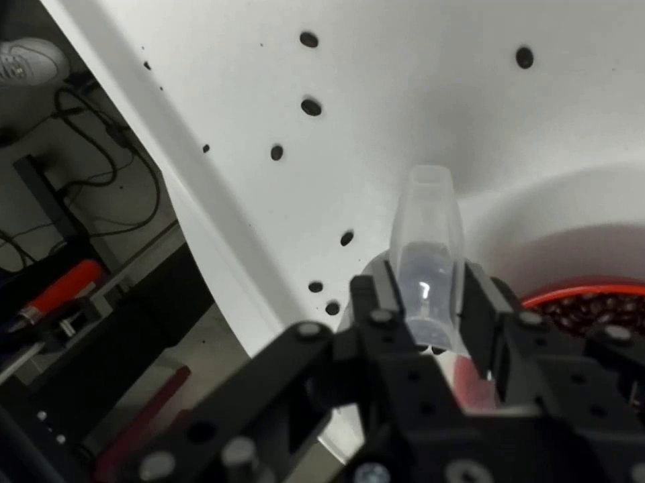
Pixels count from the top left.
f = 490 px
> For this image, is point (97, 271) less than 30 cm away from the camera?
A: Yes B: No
B
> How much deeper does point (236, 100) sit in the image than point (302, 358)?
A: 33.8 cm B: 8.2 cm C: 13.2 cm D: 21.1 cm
D
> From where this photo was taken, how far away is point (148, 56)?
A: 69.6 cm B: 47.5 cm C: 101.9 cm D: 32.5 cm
D
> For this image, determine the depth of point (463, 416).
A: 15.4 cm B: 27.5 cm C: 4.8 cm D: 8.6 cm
D
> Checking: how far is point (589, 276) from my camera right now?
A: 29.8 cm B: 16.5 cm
A
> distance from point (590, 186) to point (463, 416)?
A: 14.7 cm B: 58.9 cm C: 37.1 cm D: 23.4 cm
D
